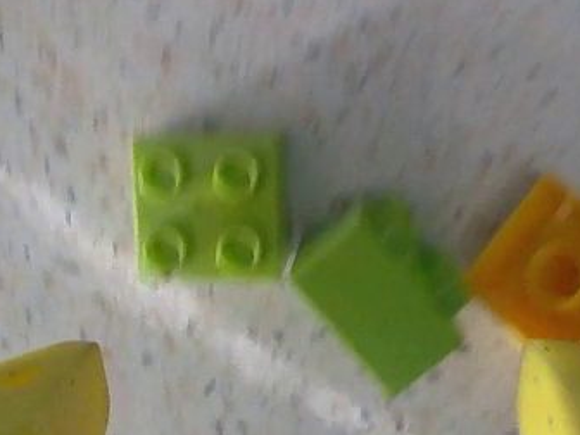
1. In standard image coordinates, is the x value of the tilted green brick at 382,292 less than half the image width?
No.
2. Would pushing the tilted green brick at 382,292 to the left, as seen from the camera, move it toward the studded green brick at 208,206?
Yes.
